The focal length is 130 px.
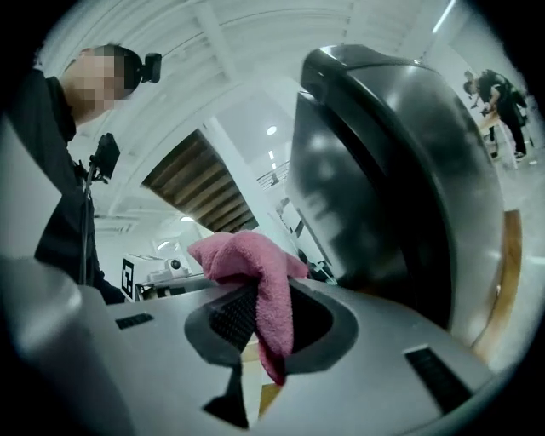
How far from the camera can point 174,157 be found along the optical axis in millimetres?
1553

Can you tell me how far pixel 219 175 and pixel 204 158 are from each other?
1.262 ft

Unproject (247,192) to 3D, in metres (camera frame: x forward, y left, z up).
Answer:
(1.237, 0.230, 0.226)

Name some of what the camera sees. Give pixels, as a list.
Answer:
- cloth [247,260]

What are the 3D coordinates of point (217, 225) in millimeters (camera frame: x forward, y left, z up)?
(2797, 1208, -210)

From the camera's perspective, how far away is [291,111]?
1.050 meters

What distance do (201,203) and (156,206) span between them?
0.874 metres

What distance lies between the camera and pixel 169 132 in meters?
1.117

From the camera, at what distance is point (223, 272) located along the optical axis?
9.4 cm

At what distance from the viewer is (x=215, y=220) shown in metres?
2.693

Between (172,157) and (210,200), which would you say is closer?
(172,157)

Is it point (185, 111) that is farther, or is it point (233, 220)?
point (233, 220)

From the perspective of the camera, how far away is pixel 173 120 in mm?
1100

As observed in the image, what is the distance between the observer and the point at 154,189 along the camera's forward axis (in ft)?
5.488

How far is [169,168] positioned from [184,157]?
0.929 feet

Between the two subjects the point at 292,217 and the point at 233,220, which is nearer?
the point at 292,217

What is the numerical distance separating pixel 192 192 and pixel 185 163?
1.824 ft

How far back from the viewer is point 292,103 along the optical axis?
3.203ft
